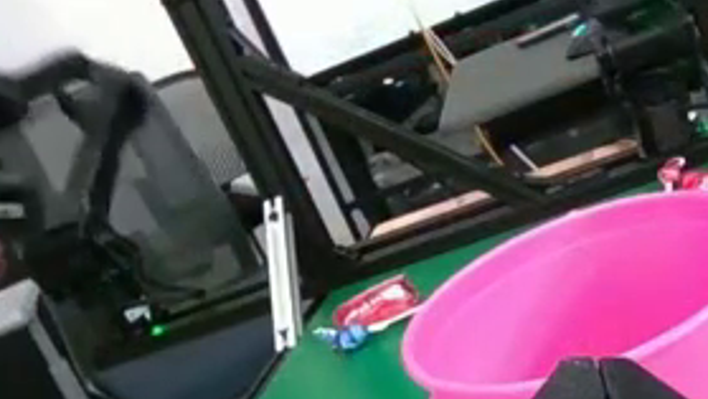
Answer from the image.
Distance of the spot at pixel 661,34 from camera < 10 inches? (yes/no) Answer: no
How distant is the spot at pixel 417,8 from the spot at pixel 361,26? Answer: 8.6 inches
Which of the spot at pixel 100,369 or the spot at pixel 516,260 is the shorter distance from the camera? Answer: the spot at pixel 516,260
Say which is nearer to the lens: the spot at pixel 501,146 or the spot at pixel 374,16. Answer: the spot at pixel 501,146
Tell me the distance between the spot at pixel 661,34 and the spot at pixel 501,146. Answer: 15.6 inches
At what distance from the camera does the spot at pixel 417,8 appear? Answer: 113.6 inches
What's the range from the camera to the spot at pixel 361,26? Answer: 117.6 inches
